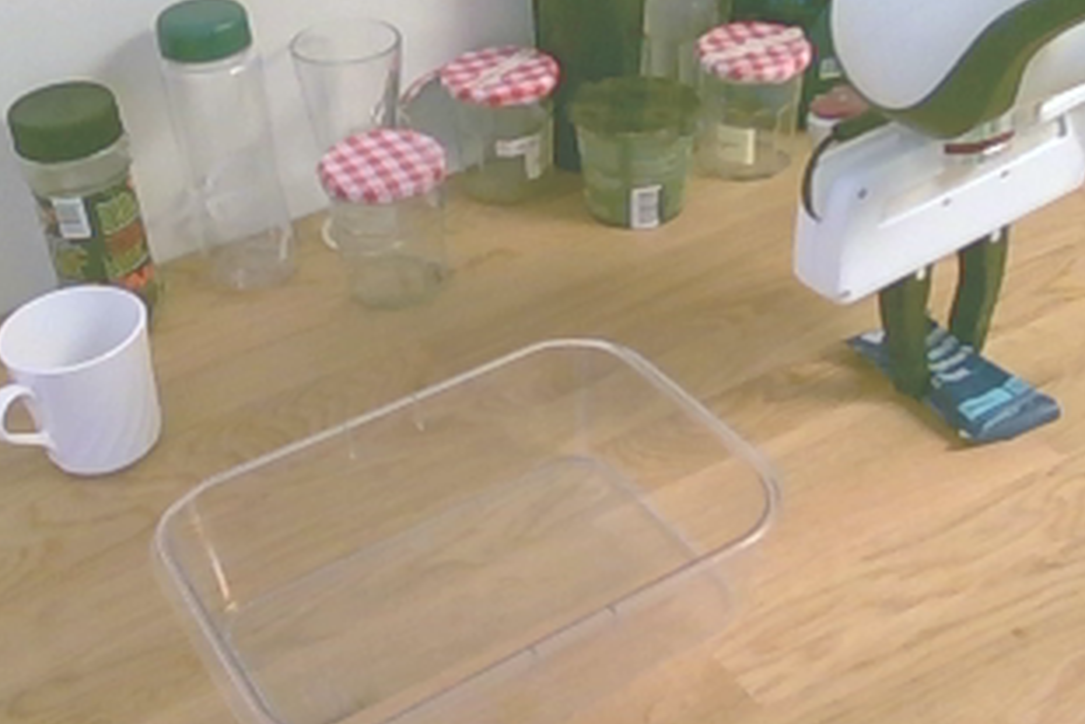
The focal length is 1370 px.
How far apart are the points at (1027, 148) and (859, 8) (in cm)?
23.4
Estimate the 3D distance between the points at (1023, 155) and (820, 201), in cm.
13.4
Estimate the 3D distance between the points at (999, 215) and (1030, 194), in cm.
2.4
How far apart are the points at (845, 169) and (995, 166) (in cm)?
10.6
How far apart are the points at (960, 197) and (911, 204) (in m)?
0.034
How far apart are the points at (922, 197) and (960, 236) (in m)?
0.042
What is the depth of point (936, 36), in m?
0.530
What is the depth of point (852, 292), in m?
0.710
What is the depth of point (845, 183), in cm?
67.9
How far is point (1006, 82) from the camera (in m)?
0.531
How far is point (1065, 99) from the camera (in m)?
0.719
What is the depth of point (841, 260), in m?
0.695
